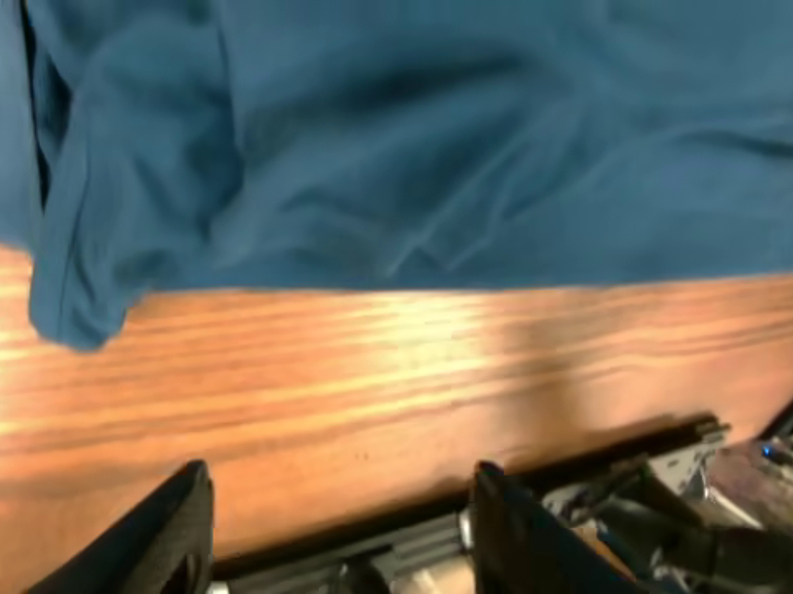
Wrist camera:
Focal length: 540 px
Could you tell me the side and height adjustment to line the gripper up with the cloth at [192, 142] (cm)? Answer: 6.0 cm left / 3.5 cm up
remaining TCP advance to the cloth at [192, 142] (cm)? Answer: 14.4 cm
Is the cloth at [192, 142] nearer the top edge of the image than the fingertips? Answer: yes
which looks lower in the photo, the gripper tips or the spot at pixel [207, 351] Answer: the gripper tips
